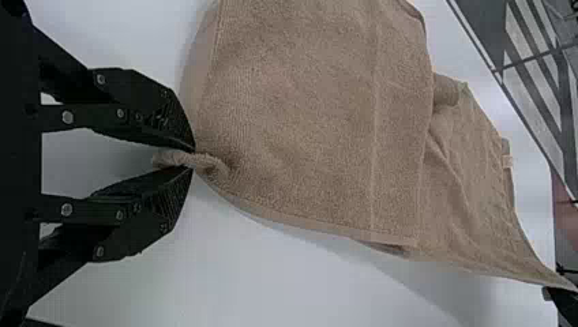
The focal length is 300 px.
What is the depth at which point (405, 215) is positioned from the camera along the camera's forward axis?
306mm

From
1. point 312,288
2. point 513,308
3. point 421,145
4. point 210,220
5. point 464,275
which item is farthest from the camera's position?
point 513,308

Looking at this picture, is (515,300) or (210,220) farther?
(515,300)

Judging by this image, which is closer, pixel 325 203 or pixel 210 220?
pixel 210 220

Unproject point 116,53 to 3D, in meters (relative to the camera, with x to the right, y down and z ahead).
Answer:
(-0.107, -0.067, 0.181)

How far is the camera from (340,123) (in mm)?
271

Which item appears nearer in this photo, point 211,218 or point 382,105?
point 211,218

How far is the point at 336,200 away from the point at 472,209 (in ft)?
0.855

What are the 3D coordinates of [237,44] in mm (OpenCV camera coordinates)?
(-39, -91, 226)

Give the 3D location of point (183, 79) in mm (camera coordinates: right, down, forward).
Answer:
(-74, -58, 206)

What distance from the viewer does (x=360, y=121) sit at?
28.8 cm

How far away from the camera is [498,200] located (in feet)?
1.560

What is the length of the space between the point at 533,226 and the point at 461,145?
31.9 cm

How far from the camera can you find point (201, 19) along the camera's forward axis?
22.0 cm

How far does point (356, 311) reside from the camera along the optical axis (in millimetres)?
269

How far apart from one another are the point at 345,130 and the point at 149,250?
0.187 m

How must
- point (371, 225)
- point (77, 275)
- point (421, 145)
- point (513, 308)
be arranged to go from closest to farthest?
point (77, 275) < point (371, 225) < point (421, 145) < point (513, 308)

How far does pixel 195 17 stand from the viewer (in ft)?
0.713

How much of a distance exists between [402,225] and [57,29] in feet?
1.033

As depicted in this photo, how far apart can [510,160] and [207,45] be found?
23.14 inches

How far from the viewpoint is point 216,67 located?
8.41 inches

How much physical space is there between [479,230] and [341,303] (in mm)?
265

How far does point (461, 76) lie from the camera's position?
48.6cm
